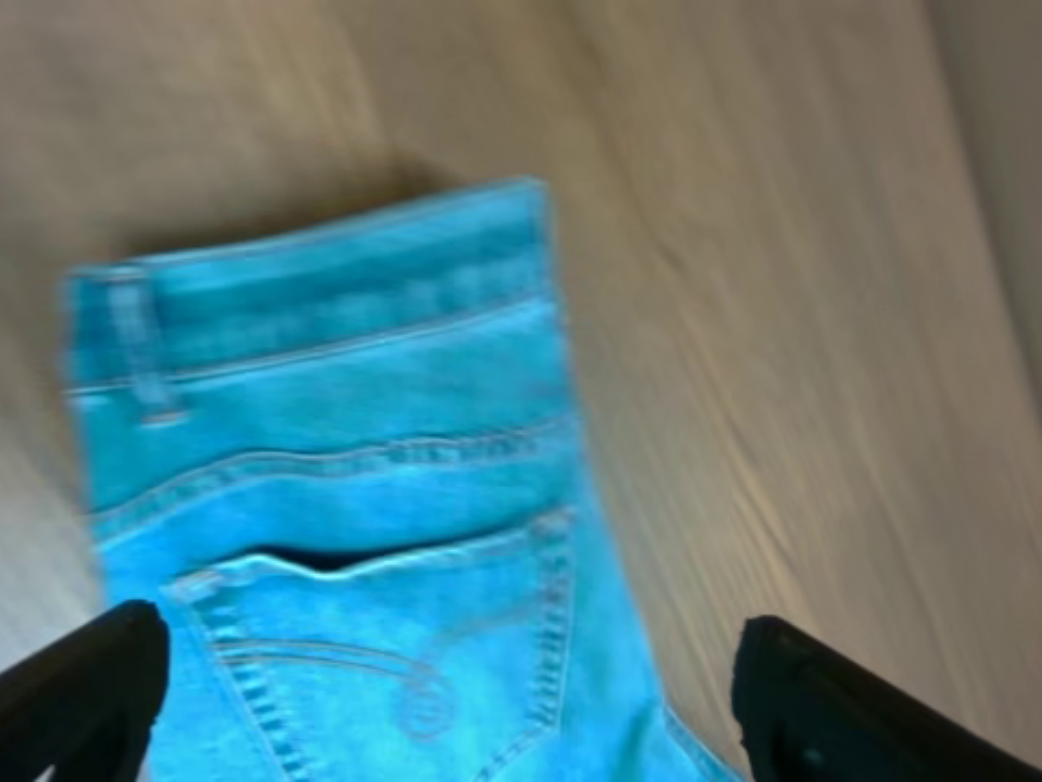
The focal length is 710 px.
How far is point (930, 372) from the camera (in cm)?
44.8
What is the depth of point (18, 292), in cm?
24.4
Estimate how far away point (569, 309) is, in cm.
33.7
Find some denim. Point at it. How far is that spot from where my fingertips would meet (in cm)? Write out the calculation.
Where the fingertips would meet: at (449, 642), depth ~ 9.5 cm
Denim: at (350, 524), depth ~ 29.1 cm
Forward = object depth - fingertip depth = 29.1 - 9.5 = 19.6 cm
Right of the fingertips ~ -4.3 cm
Down from the fingertips ~ 2.1 cm
Total distance = sqrt(forward**2 + right**2 + down**2) = sqrt(19.6**2 + (-4.3)**2 + 2.1**2) = 20.2 cm
